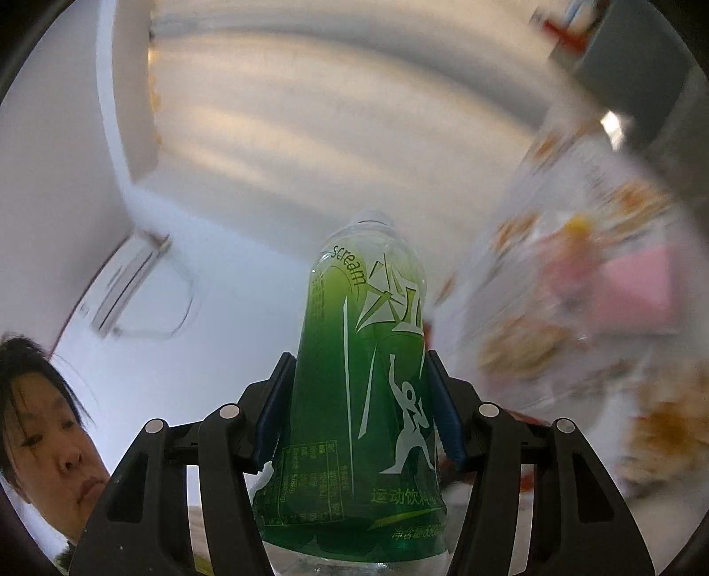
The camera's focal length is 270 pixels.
**Question:** Is pixel <330, 165> nearer the camera than the green bottle at <361, 377>, or is it the reverse?
**Answer:** The green bottle at <361, 377>, it seems.

**Question:** Distance of pixel <544, 275> from the lens? No need to be exact.
**Answer:** Depth: 381 millimeters.

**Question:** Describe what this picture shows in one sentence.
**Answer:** A black gripper holds a green-labelled drink bottle in a tilted view of a room, with a person's face at the lower left and a patterned surface with pink items on the right.

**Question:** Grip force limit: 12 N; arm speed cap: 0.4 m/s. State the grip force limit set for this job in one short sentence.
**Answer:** The grip force limit is 12 N.

**Question:** Which one's further back, pixel <157, 311> or pixel <320, 458>?
**Answer:** Pixel <157, 311> is farther.

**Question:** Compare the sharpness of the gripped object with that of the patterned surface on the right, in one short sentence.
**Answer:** The gripped object is fairly sharp, while the patterned surface is blurry.

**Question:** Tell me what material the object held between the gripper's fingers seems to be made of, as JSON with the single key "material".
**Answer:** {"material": "plastic"}

